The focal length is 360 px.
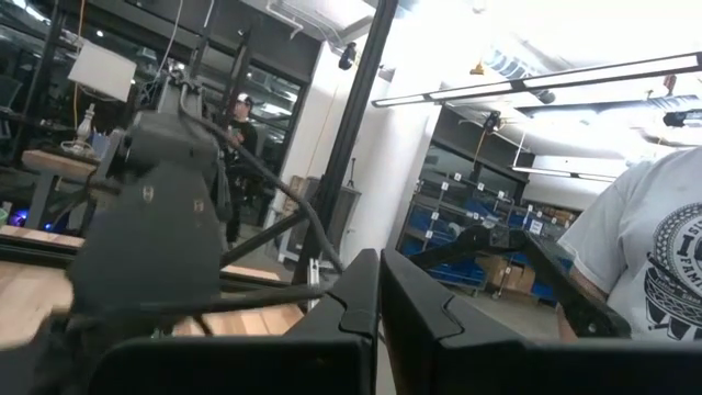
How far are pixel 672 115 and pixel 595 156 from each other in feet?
5.047

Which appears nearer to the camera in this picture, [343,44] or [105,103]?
[105,103]

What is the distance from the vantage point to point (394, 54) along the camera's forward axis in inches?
158.09

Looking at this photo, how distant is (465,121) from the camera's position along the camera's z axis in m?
4.943

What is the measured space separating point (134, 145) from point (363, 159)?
404.0cm

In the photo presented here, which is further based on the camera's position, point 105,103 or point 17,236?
point 105,103

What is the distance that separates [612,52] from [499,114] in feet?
6.349

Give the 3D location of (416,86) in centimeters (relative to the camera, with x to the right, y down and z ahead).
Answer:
(69.3, -127.6, 392.8)

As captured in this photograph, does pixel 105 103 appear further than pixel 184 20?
No

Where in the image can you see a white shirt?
(647, 252)

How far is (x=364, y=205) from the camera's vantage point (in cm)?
414.8

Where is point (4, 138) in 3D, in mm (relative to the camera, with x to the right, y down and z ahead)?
(-3385, -607, 3416)

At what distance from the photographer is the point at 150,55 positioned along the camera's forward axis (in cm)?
356.2

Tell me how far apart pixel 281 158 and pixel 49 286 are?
162.05 inches

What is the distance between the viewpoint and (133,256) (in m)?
0.166

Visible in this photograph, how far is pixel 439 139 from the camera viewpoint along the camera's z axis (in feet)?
16.062

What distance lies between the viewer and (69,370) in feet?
0.576

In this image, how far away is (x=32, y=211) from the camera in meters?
1.771
